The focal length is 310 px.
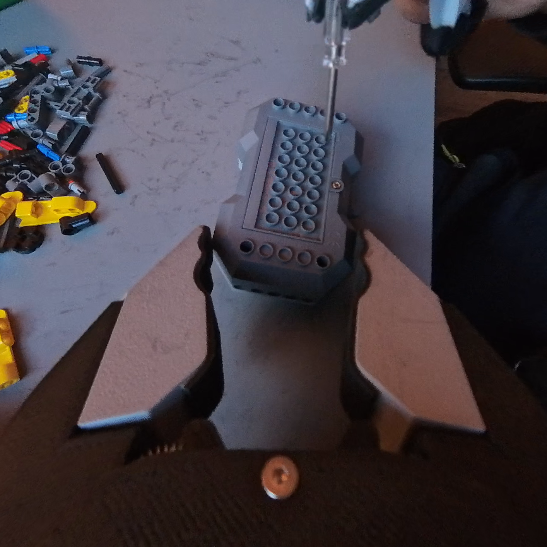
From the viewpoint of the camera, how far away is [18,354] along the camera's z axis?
0.513 feet

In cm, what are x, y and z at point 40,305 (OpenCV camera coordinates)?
(-11.9, 1.5, 16.4)

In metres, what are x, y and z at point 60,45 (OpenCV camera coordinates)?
(-0.156, -0.169, 0.227)

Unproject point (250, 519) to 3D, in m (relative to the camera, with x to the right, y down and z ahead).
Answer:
(-0.003, 0.035, 0.047)

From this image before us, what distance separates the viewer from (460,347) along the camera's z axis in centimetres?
7.6

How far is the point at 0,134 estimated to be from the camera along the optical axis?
0.193 metres

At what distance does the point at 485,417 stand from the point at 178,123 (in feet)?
0.713

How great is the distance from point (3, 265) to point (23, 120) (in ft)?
0.315

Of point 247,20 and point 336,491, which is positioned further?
point 247,20

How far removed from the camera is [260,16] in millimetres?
238

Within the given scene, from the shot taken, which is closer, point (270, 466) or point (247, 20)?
point (270, 466)

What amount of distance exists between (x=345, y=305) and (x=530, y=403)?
3.98 inches

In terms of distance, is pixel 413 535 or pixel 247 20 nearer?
pixel 413 535

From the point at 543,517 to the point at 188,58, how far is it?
0.924 ft

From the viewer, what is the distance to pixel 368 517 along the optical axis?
0.154 feet

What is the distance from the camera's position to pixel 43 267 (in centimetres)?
17.1

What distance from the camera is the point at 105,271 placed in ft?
0.558

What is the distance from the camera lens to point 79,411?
0.066 m

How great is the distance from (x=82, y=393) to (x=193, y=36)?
263 millimetres

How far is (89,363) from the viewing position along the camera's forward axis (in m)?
0.075

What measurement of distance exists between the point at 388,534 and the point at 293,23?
303 millimetres
